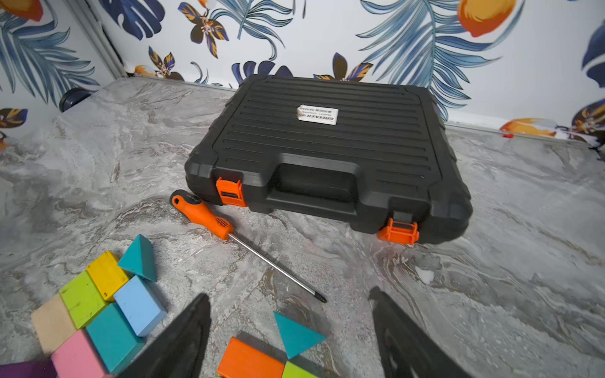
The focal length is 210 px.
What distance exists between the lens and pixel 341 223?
0.31m

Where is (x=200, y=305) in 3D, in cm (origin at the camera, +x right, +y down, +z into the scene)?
(-3.7, 4.5, 8.5)

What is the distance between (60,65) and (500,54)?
1.00 metres

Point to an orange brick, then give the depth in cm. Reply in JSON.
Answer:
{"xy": [250, 360], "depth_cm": 20.6}

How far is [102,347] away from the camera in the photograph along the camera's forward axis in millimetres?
223

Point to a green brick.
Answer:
(298,371)

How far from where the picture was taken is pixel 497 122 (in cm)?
47.7

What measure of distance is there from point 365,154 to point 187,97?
1.588 ft

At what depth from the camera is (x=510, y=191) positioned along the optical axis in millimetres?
344

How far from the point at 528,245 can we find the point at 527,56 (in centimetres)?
35.1

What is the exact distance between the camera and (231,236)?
0.960 ft

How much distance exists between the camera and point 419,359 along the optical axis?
0.226 ft

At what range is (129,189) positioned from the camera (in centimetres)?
36.1

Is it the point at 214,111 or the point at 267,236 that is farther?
the point at 214,111

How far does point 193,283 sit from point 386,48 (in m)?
0.55

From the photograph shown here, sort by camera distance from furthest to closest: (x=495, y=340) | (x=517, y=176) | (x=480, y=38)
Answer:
1. (x=480, y=38)
2. (x=517, y=176)
3. (x=495, y=340)

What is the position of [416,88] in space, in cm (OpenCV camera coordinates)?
(23.5, -17.1, 40.0)

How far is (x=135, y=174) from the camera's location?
382 millimetres

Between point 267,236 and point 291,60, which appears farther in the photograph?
point 291,60
